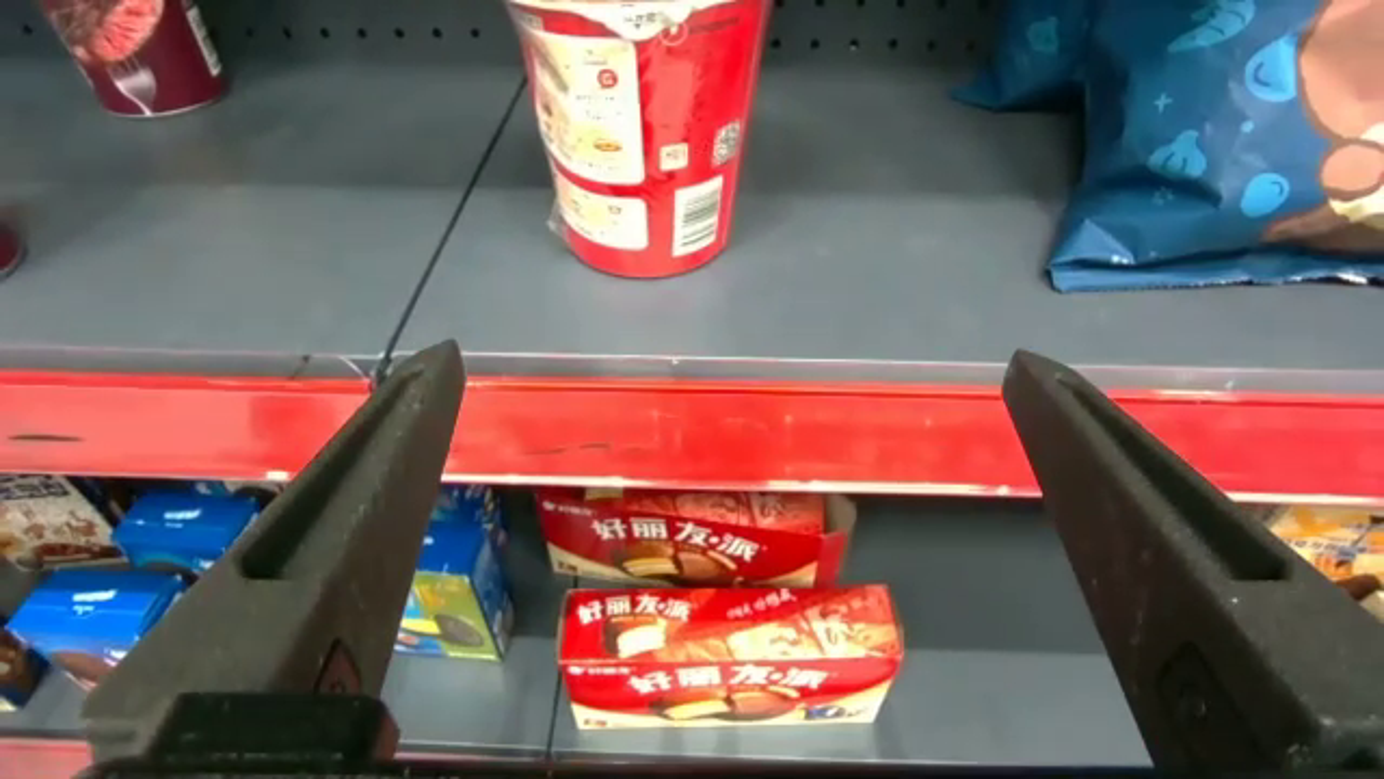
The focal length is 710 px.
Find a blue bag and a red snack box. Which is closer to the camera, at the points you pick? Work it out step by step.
Blue bag: pixel (1227, 195), depth ≈ 24.7 cm
Red snack box: pixel (680, 658), depth ≈ 46.2 cm
Compare the depths: 24.7 < 46.2
Answer: blue bag
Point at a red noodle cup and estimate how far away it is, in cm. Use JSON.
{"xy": [645, 63], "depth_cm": 21.7}
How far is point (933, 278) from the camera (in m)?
0.285
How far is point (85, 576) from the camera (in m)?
0.480
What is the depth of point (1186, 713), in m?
0.079
